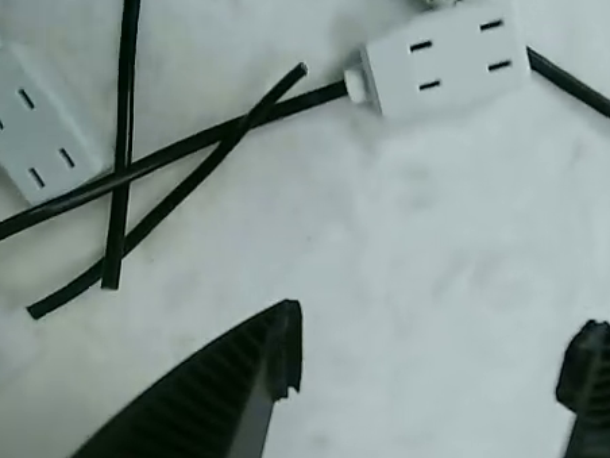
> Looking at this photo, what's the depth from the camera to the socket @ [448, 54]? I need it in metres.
0.185 metres
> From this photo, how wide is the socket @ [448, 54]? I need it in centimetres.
2.9 centimetres
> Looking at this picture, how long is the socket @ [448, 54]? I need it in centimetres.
5.4 centimetres
